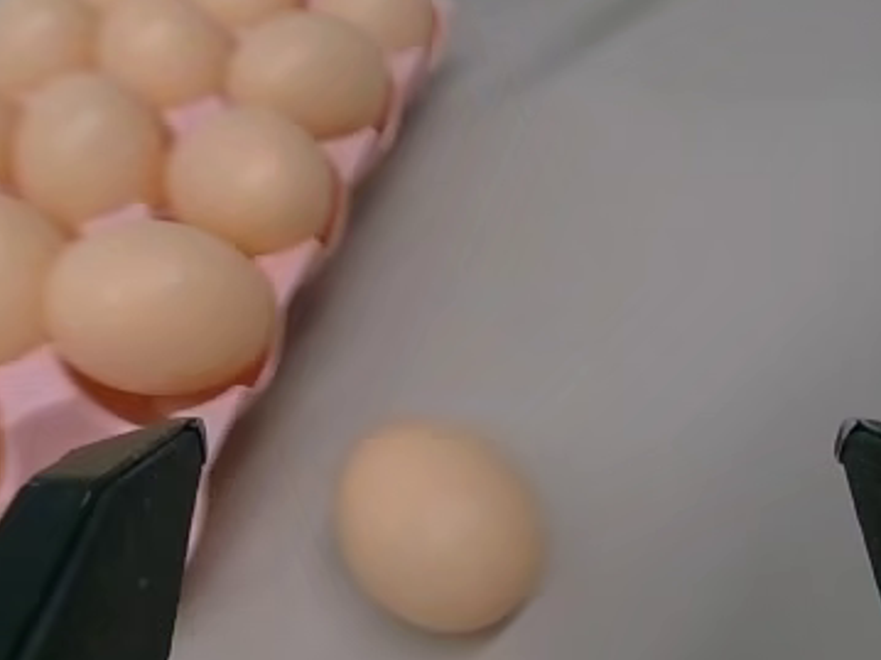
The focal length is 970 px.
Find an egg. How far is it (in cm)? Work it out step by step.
Position in the image: (438, 526)
Edges: (332, 528), (543, 528)
Size in pixels = 543 - 332 = 211 px
Real size ≈ 4.2 cm
Depth = focal length × real size / size in pixels = 970 × 4.2 / 211 = 19.3 cm
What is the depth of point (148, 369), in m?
0.207
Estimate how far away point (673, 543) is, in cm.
20.7
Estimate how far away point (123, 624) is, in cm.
7.8
